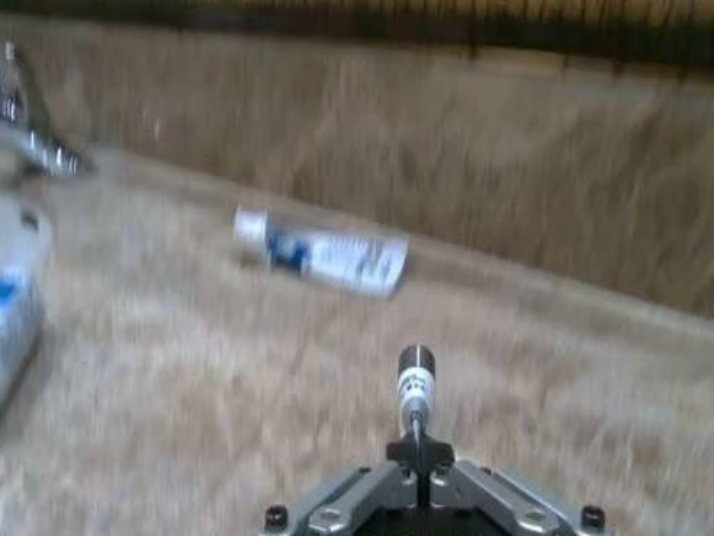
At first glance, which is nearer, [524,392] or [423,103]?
[524,392]

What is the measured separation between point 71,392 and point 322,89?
0.282m

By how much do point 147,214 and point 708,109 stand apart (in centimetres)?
51.3

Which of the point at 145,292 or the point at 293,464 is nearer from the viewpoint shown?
the point at 293,464

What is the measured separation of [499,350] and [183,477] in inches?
8.17

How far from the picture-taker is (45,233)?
50.7 centimetres

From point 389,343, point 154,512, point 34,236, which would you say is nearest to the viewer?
point 154,512

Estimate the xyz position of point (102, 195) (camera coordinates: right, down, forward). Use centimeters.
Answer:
(-29.5, -6.2, 57.6)

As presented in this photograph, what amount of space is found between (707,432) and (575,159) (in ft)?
0.546

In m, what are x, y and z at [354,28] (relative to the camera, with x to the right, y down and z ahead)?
(-0.001, -0.156, 0.421)

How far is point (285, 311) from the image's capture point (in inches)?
14.70

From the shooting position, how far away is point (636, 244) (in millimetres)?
338

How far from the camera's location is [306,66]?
464 millimetres

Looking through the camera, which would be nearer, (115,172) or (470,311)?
(470,311)

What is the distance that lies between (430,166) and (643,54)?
173 millimetres

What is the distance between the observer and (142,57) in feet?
1.951

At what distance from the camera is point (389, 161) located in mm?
441

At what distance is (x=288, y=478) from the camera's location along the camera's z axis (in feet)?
0.829

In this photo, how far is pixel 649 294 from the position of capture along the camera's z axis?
342 mm

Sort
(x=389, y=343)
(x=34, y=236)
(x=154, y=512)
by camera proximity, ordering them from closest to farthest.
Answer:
(x=154, y=512)
(x=389, y=343)
(x=34, y=236)

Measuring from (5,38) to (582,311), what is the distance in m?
0.846

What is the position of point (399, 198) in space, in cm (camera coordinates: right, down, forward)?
(4.0, -4.8, 44.5)

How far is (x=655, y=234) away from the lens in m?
0.329
